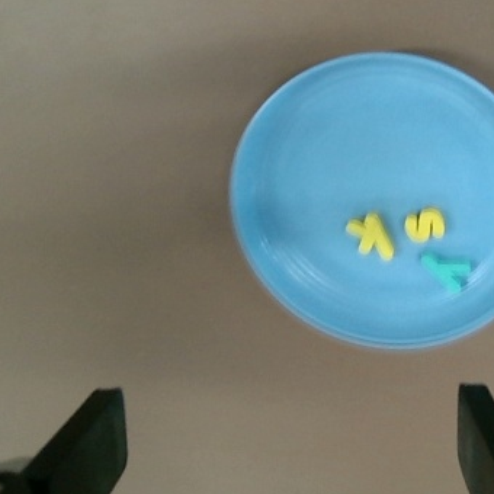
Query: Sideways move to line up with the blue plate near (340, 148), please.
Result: Right 1.7 cm.
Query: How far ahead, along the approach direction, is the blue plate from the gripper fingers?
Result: 20.1 cm.
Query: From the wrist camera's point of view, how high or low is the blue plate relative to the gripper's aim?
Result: Up 6.7 cm.
